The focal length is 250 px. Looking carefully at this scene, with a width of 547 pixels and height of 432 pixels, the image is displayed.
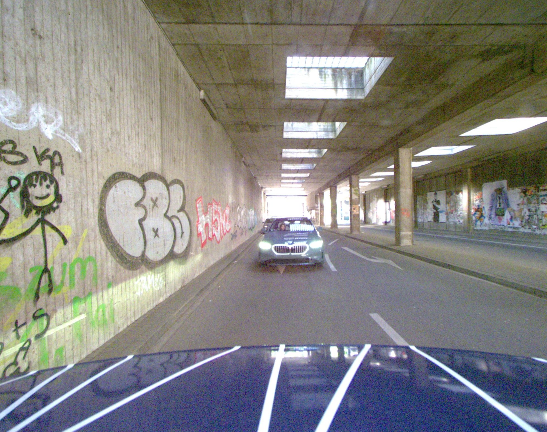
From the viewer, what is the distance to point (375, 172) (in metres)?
19.4

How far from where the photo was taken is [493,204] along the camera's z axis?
1530cm

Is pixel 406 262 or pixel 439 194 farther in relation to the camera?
pixel 439 194

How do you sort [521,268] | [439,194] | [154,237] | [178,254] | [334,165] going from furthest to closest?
[439,194] → [334,165] → [521,268] → [178,254] → [154,237]

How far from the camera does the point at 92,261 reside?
9.64ft

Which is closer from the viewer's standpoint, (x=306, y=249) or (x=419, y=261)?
(x=306, y=249)

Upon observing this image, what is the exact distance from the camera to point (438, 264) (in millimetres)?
7160

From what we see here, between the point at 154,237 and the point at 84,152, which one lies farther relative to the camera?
the point at 154,237

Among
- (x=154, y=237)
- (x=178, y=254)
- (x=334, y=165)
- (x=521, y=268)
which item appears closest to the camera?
(x=154, y=237)

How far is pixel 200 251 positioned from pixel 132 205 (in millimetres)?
3183

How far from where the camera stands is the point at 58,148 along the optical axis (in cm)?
256

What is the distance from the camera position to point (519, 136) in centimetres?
1078

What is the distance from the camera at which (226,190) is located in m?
10.3

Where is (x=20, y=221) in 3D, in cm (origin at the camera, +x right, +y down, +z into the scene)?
(-208, 5, 217)

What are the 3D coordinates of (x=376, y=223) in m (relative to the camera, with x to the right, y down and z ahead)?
(14.51, 1.11, 35.05)

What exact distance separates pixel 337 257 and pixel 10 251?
8993mm

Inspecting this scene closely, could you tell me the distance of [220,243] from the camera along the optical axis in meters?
9.05

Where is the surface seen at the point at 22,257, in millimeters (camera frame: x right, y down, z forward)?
(-2068, 341, 2167)

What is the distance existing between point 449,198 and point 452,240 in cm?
726

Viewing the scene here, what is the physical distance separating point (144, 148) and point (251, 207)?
47.4 feet

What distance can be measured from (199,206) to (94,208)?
3759mm

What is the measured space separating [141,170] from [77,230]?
151 cm

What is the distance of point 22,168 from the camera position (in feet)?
7.18
